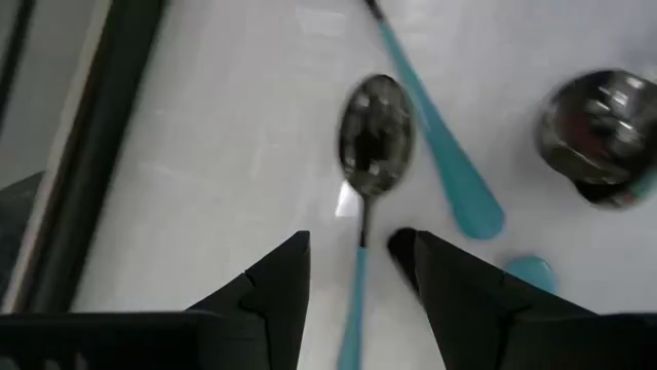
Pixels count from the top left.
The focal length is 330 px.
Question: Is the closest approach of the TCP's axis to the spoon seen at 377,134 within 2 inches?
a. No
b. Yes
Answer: b

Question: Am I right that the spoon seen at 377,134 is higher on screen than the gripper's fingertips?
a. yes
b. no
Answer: a

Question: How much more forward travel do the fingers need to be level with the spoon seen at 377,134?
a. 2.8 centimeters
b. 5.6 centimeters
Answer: b

